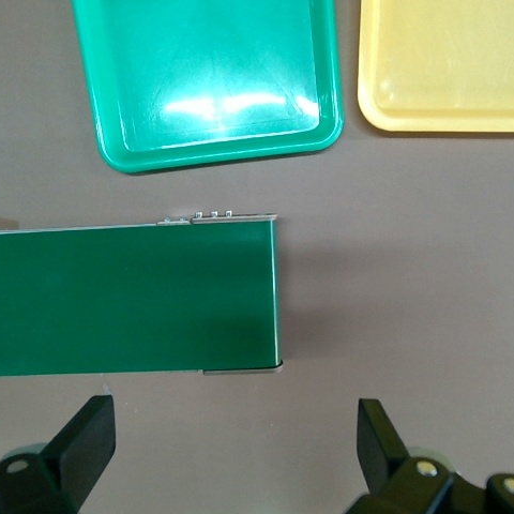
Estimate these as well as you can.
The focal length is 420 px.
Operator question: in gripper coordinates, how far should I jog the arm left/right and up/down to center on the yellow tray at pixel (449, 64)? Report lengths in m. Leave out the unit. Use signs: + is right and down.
(0.202, -0.229)
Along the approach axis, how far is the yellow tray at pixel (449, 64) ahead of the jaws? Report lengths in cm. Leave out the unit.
28.9
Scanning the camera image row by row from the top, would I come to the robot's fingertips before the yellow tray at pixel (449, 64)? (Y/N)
N
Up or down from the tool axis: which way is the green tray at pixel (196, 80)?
up
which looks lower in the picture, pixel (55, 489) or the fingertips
pixel (55, 489)
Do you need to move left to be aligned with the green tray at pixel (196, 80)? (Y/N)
Y
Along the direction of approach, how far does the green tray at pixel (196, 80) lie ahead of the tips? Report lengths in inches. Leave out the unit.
11.7
